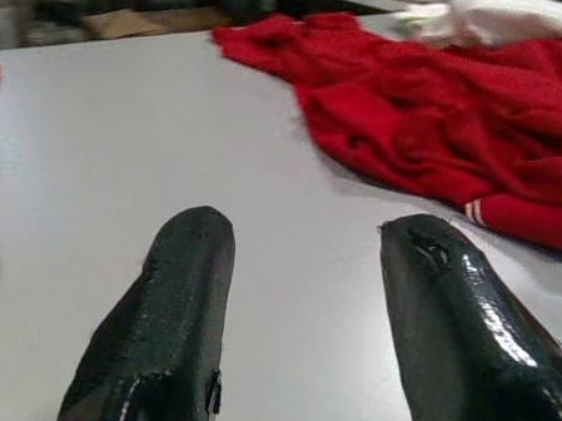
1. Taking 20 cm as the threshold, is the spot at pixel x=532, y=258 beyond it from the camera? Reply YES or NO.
YES
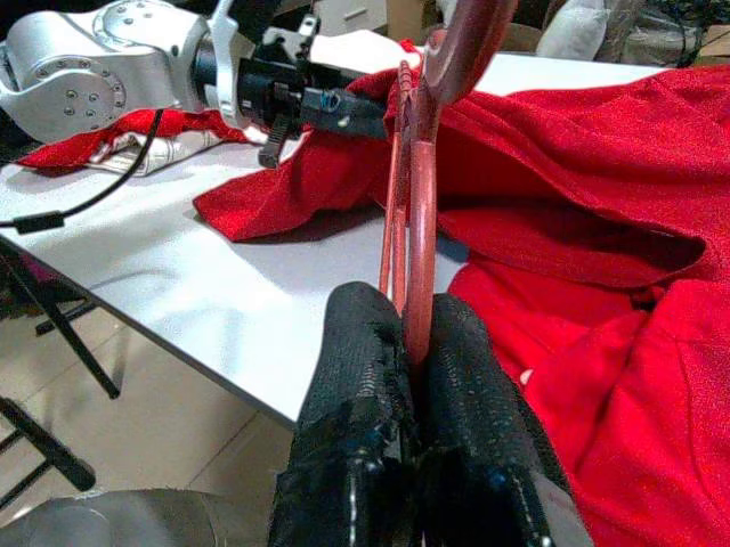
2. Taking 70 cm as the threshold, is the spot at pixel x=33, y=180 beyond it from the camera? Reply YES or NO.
NO
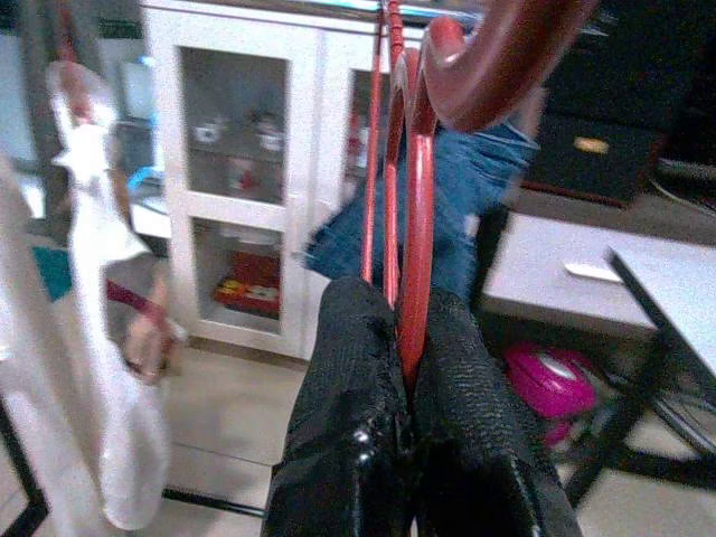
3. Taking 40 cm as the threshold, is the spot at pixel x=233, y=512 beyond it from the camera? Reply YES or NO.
YES
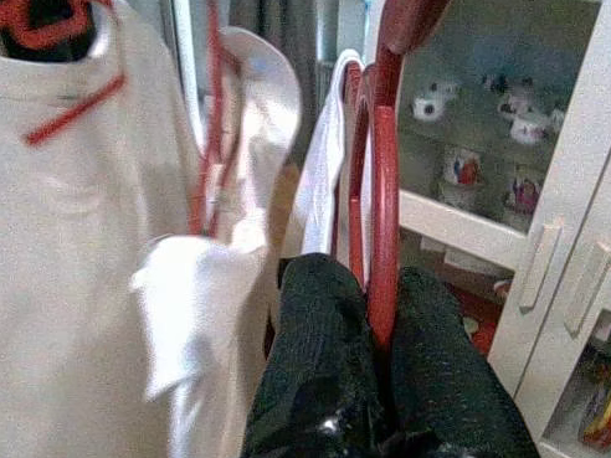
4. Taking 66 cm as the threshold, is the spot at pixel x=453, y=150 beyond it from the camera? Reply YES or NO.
YES
